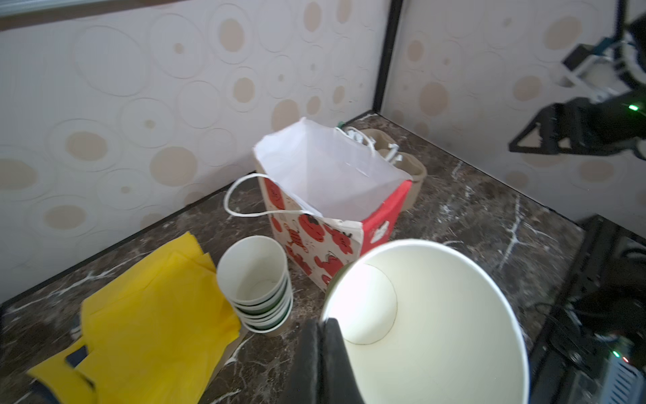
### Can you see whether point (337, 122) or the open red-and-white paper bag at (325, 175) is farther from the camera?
Point (337, 122)

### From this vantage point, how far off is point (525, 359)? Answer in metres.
Approximately 0.092 m

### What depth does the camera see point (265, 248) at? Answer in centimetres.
Approximately 33.4 cm

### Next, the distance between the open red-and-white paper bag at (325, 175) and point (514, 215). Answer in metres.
Approximately 0.520 m

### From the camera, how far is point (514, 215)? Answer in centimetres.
Approximately 58.6 cm

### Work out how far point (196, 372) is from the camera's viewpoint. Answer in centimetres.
Approximately 34.0 cm

